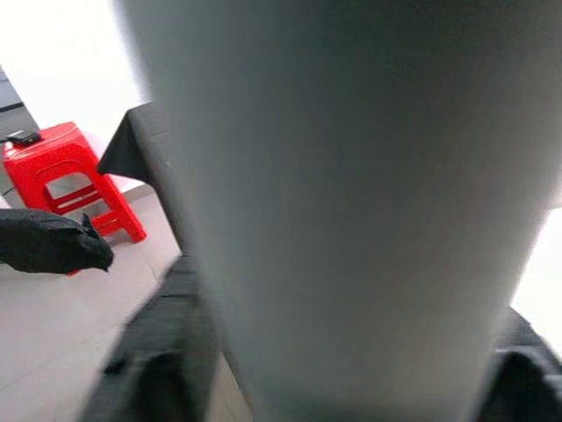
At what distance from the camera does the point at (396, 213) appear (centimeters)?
4.1 centimeters.
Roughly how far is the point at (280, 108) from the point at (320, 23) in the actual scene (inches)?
0.4 inches.
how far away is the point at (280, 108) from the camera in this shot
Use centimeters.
3.8 centimeters.
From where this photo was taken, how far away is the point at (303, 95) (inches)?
1.5 inches.
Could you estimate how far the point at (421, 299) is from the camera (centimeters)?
4.8 centimeters.
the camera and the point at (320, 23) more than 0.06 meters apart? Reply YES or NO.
NO.
